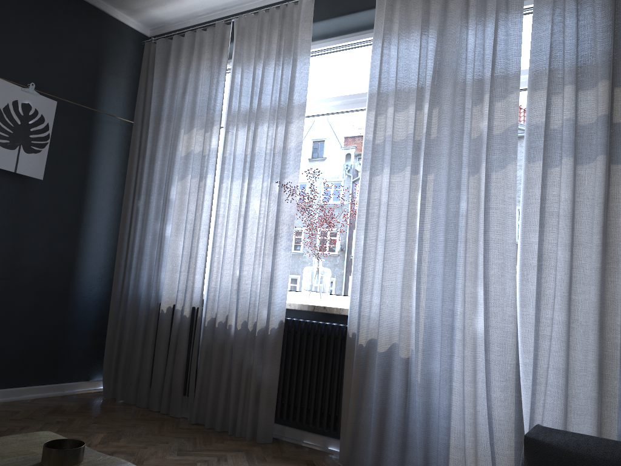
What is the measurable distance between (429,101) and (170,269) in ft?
6.90

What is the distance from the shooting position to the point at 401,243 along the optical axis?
2887 mm

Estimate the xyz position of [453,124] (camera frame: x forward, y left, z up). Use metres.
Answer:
(2.77, -0.74, 0.60)

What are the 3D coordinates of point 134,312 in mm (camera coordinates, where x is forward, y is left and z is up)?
(3990, 1303, -523)

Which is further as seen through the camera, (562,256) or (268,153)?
(268,153)

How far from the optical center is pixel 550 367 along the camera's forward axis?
95.0 inches

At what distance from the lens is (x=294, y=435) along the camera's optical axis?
3.27 m

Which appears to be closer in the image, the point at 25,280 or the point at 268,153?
the point at 268,153

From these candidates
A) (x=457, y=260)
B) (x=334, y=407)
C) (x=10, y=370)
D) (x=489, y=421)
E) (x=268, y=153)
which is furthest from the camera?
(x=10, y=370)

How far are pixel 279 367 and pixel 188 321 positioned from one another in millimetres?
793

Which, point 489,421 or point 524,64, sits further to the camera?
point 524,64

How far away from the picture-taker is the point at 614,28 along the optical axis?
2.42m

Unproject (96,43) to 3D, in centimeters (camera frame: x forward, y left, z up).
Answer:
(416, 166, 153)

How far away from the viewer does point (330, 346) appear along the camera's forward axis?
10.0 feet

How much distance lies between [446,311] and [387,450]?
0.79 meters

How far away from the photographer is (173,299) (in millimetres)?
3795

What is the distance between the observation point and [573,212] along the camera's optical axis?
2.42 meters

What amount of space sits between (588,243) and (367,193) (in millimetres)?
1154

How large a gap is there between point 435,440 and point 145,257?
8.08 feet

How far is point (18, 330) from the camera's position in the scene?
370cm

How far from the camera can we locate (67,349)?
158 inches

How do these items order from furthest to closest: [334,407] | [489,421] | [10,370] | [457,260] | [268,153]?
1. [10,370]
2. [268,153]
3. [334,407]
4. [457,260]
5. [489,421]

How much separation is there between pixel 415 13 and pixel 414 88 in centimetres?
45
